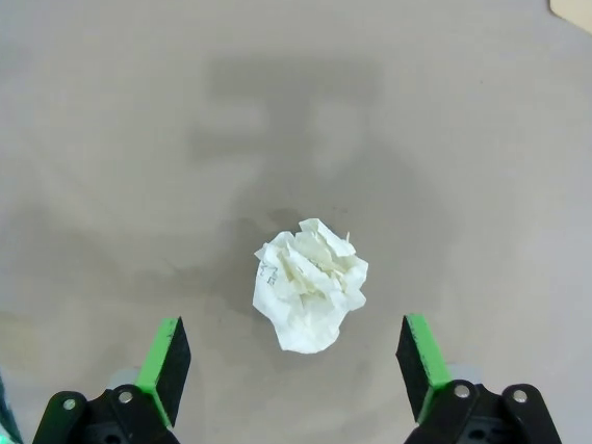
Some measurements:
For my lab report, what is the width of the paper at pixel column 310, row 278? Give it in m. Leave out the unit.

0.048

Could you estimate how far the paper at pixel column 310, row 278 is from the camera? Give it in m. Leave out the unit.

0.153

